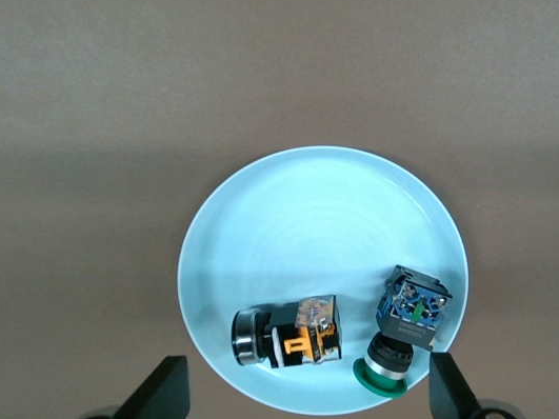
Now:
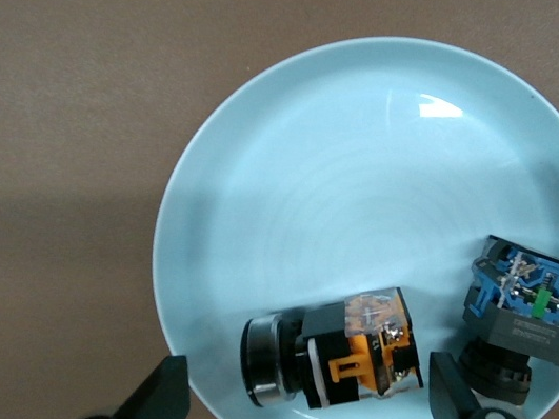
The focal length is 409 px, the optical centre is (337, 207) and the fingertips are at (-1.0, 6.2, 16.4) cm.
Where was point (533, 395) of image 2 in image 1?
[413, 366]
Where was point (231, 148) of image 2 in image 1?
[230, 203]
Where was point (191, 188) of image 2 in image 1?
[203, 228]
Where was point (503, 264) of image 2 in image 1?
[398, 287]
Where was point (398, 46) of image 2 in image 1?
[341, 151]
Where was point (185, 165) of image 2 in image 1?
[201, 215]
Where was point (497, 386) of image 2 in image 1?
[389, 361]
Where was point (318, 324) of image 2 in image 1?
[279, 318]
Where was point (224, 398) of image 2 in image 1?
[220, 358]
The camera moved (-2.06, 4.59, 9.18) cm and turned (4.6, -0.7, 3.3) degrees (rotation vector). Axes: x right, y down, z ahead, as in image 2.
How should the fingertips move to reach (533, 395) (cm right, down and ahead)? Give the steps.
Match in image 1: (413, 366)
Lens distortion: small
Corrected for the turn = (413, 366) rotated by (-4.6, 0.7, -3.3) degrees = (431, 401)
Parallax in x = 431 − 533 = -102 px
Pixels from centre = 431 − 337 = 94 px
Depth = (focal length × move right − pixels from centre × move ahead) / parallax = (409 × (-2.06) − 94 × 9.18) / (-102) = (-842.54 − 862.92) / (-102) = -1705.46 / (-102) = 16.7 cm
Right of the camera = (x − centre x) × depth / focal length = (533 − 337) × 16.7 / 409 = 8.0 cm
Down from the camera = (y − centre y) × depth / focal length = (395 − 207) × 16.7 / 409 = 7.7 cm
Offset = (right, down, depth) − fingertips = (8.0, 7.7, 16.7) − (-1.0, 6.2, 16.4) = (9.0, 1.5, 0.3) cm
Is that point where the fingertips would close? no
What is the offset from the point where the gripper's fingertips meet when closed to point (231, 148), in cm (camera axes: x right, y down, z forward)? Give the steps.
Match in image 1: (230, 203)
Lens distortion: small
Corrected for the turn = (230, 203) rotated by (-4.6, 0.7, -3.3) degrees = (236, 242)
Parallax in y = 242 − 148 = 94 px
Pixels from centre = 242 − 207 = 35 px
Depth = (focal length × move down − pixels from centre × move ahead) / parallax = (409 × 4.59 − 35 × 9.18) / 94 = (1877.31 − 321.3) / 94 = 1556.01 / 94 = 16.6 cm
Right of the camera = (x − centre x) × depth / focal length = (231 − 337) × 16.6 / 409 = -4.3 cm
Down from the camera = (y − centre y) × depth / focal length = (148 − 207) × 16.6 / 409 = -2.4 cm
Offset = (right, down, depth) − fingertips = (-4.3, -2.4, 16.6) − (-1.0, 6.2, 16.4) = (-3.3, -8.6, 0.2) cm
Is that point where the fingertips would close? no
